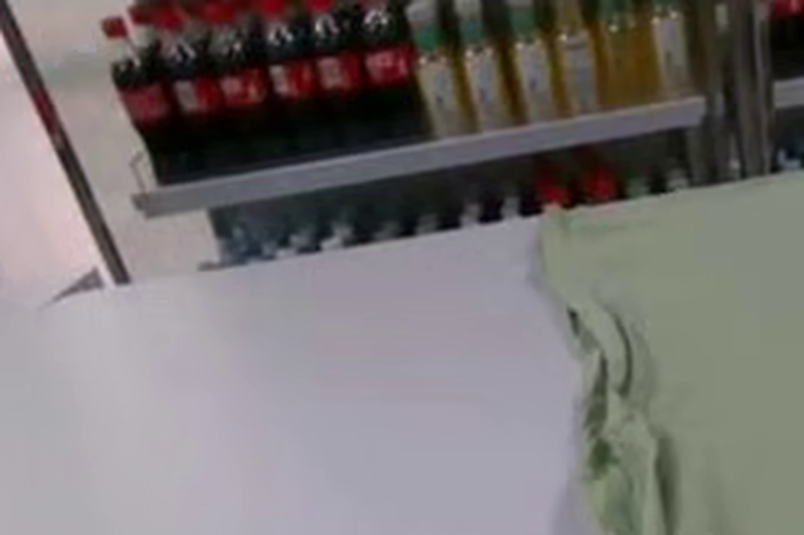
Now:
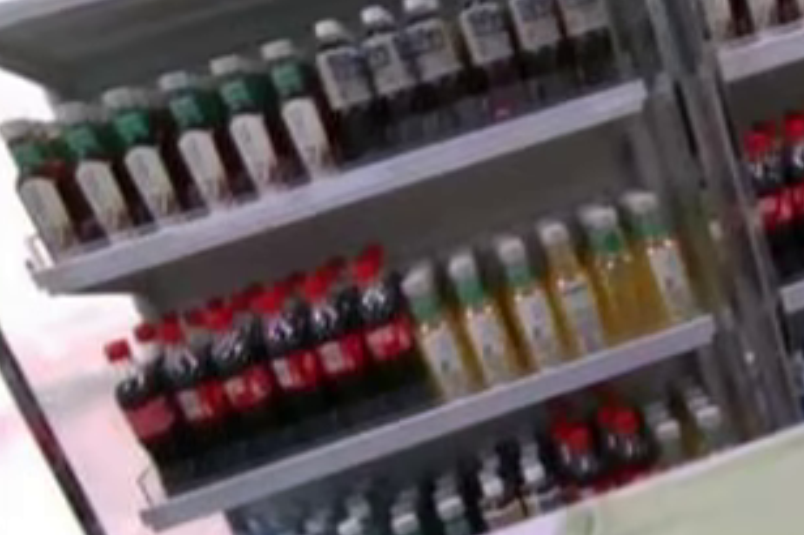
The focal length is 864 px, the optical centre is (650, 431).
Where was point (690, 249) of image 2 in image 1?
[695, 25]
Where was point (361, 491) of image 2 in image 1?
[345, 216]
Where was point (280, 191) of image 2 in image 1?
out of view
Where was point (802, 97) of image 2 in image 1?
out of view
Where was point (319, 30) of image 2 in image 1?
out of view
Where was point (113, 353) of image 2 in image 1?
[110, 29]
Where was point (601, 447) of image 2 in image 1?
hidden
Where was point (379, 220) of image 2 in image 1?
out of view
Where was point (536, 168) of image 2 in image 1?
out of view
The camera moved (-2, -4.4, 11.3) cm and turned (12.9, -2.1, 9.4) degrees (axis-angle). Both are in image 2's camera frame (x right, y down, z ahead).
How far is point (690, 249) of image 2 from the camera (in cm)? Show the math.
Same point in image 1: (695, 25)
Lens distortion: small
Without the rotation = (695, 25) rotated by (-12.9, 2.1, -9.4) degrees = (675, 238)
Parallax in x = 675 - 690 = -15 px
Pixels from centre = 675 - 650 = 25 px
Depth = (focal length * move right - pixels from centre * move ahead) / parallax = (864 * (-2) - 25 * 11.3) / (-15) = (-1728 - 282.5) / (-15) = -2010.5 / (-15) = 134.0 cm
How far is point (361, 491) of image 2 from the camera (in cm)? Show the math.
Same point in image 1: (345, 216)
Lens distortion: small
Without the rotation = (345, 216) rotated by (-12.9, 2.1, -9.4) degrees = (373, 463)
Parallax in y = 463 - 491 = -28 px
Pixels from centre = 463 - 431 = 32 px
Depth = (focal length * move down - pixels from centre * move ahead) / parallax = (864 * (-4.4) - 32 * 11.3) / (-28) = (-3801.6 - 361.6) / (-28) = -4163.2 / (-28) = 148.7 cm
